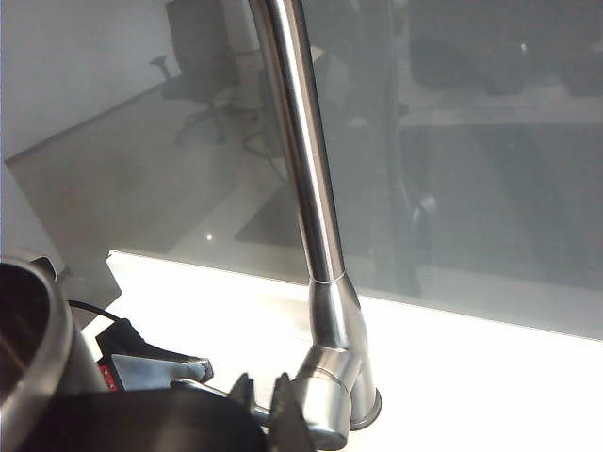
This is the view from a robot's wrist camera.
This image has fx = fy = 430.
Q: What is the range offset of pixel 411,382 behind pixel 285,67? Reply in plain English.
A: Looks like 15.5 centimetres.
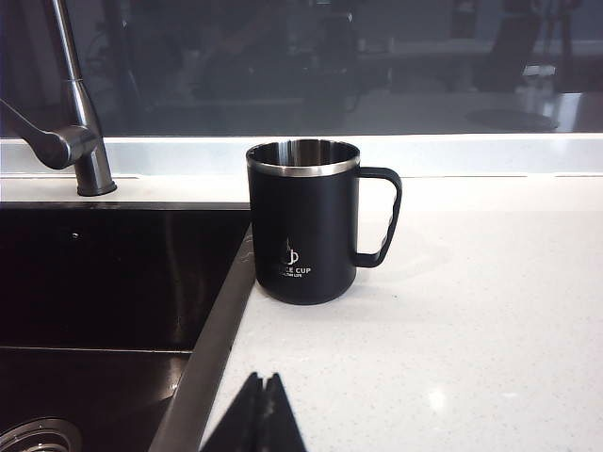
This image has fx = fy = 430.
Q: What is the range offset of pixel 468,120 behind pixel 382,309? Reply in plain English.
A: Looks like 27.9 centimetres.
